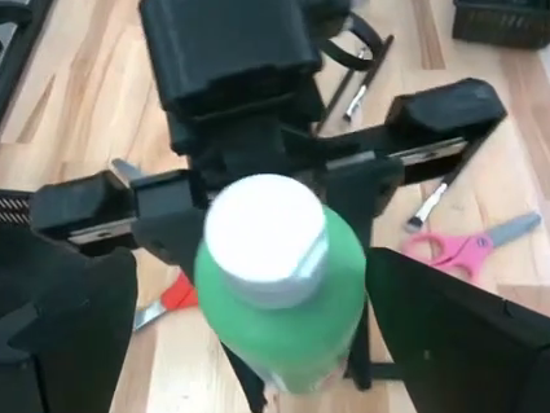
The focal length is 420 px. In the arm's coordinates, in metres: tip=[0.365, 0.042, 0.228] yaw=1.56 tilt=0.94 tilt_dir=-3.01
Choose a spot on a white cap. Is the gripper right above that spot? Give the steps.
White cap: pixel (265, 237)
Spot straight below the gripper: (260, 266)
Offset right in the picture ~ 0.004 m
Offset up in the picture ~ -0.003 m
Picture right, in the arm's axes = (cos(yaw), sin(yaw)) = (cos(1.56), sin(1.56)) = (0.011, 1.000)
Picture up, in the arm's axes = (-sin(yaw), cos(yaw)) = (-1.000, 0.011)
Move = offset right * picture right + offset up * picture up = 0.004 * (0.011, 1.000) + (-0.003) * (-1.000, 0.011) = (0.003, 0.004) m
Target = tip + move = (0.365, 0.042) + (0.003, 0.004) = (0.368, 0.046) m
Length of the move = sqrt(0.003**2 + 0.004**2) = 0.005 m
Lined up (within 0.02 m)? 0.005 < 0.02, so yes
